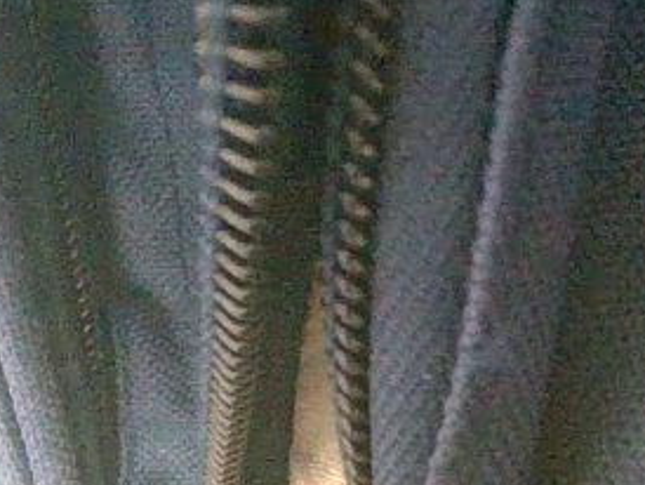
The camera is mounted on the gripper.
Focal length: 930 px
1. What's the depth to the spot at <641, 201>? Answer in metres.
0.068 m
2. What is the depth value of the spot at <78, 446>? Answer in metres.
0.124 m
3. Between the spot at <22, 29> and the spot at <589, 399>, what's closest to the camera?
the spot at <589, 399>
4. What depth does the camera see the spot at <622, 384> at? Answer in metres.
0.065 m
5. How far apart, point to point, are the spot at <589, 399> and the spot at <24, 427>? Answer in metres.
0.079 m
